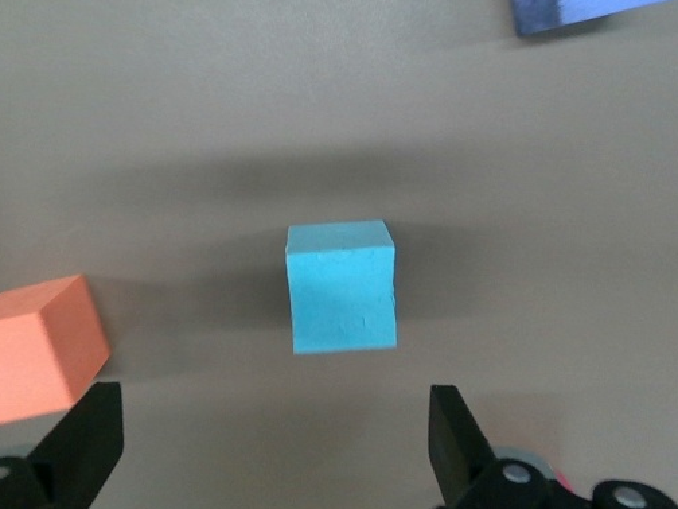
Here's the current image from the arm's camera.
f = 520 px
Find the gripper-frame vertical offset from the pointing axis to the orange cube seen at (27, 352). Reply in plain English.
The up/down offset of the orange cube seen at (27, 352) from the tool axis, in the gripper's own frame, is 3.5 cm down.

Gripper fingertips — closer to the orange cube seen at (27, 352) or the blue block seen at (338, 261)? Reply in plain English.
In the comparison of the orange cube seen at (27, 352) and the blue block seen at (338, 261), the gripper's nearest is the blue block.

